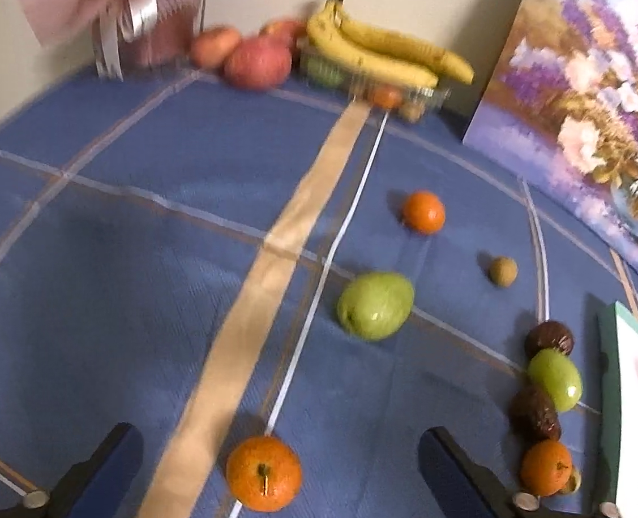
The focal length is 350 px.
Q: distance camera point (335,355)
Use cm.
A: Maybe 19.5 cm.
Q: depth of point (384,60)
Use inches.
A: I'd estimate 14.3 in.
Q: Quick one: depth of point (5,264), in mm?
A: About 175 mm from the camera.
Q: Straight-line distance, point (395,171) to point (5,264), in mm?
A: About 338 mm.
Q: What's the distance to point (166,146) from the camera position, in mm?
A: 277 mm, roughly.
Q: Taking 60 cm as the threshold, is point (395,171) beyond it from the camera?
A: Nope
